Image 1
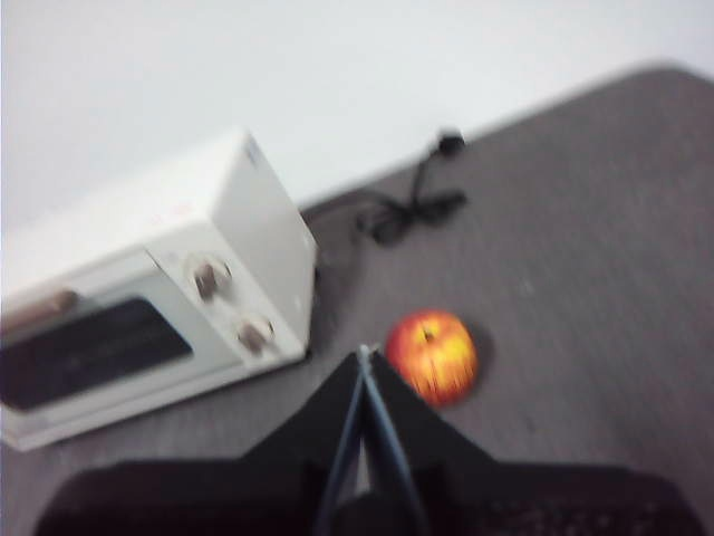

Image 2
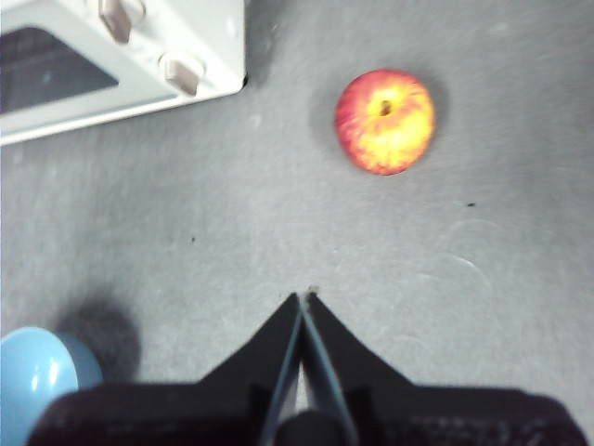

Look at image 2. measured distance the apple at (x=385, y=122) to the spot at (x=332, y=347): 23.3 cm
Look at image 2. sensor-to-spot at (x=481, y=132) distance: 33.7 cm
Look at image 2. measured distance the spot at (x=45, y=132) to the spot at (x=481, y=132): 43.7 cm
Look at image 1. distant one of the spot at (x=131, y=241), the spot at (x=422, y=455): the spot at (x=131, y=241)
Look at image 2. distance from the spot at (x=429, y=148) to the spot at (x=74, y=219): 37.0 cm
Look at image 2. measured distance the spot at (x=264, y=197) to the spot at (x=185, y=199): 8.6 cm
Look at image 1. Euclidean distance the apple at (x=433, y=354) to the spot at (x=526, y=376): 8.7 cm
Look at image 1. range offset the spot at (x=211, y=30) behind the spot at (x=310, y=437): 59.8 cm
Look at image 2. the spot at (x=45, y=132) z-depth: 45.4 cm
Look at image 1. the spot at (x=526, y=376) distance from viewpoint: 41.4 cm
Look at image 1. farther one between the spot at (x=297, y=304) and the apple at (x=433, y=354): the spot at (x=297, y=304)
